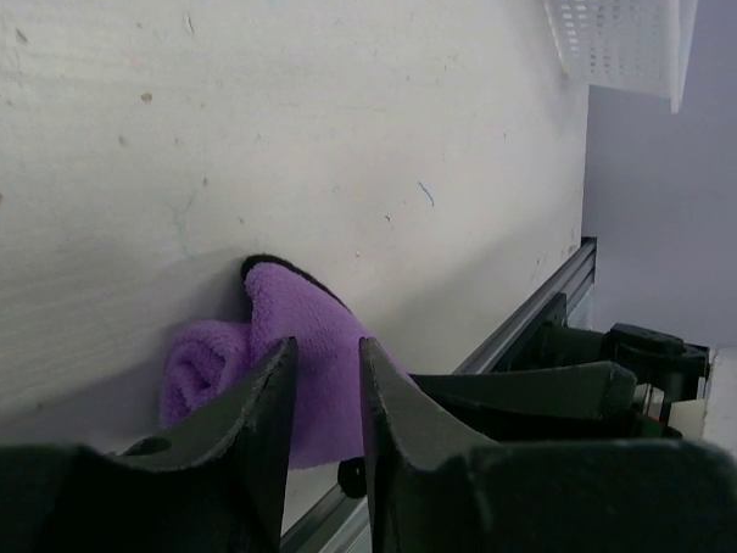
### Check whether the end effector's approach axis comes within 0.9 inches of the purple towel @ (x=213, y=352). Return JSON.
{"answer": false}

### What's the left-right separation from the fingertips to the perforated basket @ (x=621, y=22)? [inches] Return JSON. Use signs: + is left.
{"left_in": -9}

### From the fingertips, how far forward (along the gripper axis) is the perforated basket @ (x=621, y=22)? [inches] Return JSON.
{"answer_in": 13}

